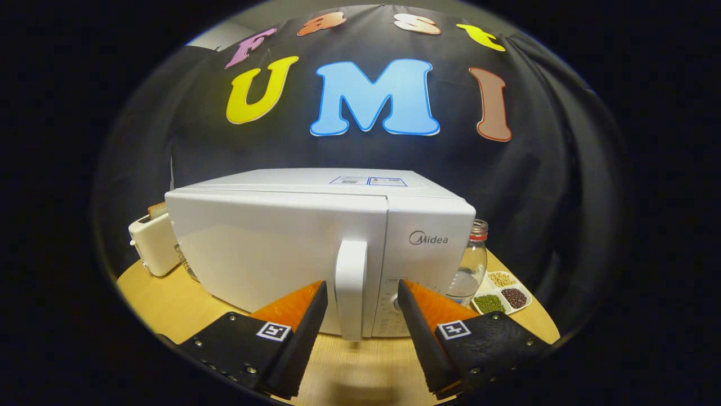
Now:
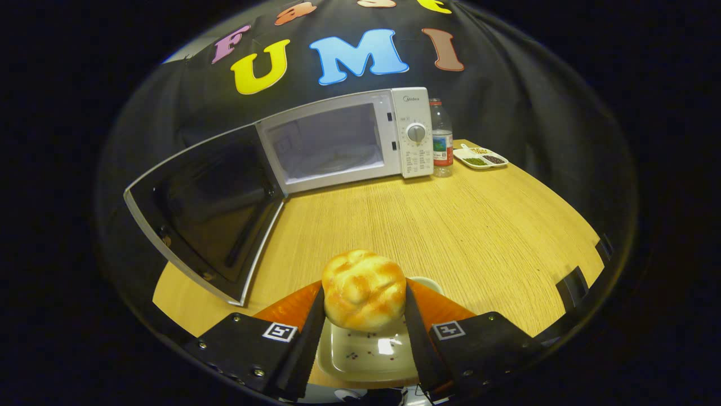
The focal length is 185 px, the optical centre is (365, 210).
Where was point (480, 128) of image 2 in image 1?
[507, 229]
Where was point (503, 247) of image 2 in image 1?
out of view
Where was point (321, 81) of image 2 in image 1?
[313, 129]
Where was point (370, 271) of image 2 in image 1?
out of view
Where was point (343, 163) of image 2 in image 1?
hidden
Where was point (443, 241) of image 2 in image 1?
out of view
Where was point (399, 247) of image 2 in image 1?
out of view
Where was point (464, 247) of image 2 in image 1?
out of view
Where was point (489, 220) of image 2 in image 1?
out of view
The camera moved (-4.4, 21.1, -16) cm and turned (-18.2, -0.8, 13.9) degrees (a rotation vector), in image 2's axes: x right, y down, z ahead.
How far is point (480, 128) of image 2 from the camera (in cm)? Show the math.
Match in image 1: (507, 229)
Lens distortion: too large to triangulate
Estimated depth ≈ 58.6 cm
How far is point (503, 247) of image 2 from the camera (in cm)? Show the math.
Match in image 1: out of view, so can't triangulate
Estimated depth ≈ 20.9 cm
